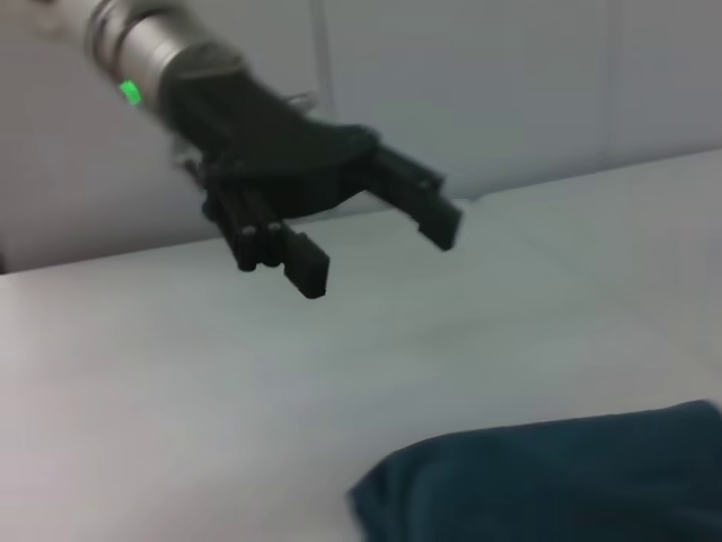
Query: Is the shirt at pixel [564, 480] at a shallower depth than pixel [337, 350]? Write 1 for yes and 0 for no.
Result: 1
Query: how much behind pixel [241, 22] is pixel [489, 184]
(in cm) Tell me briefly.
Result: By about 18.9 cm.
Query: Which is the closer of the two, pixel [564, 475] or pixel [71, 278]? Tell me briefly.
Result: That would be pixel [564, 475].
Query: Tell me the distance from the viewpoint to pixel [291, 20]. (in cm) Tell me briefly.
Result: 76.4 cm, roughly.
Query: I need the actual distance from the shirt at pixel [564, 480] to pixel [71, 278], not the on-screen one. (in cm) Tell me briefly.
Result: About 55.0 cm.
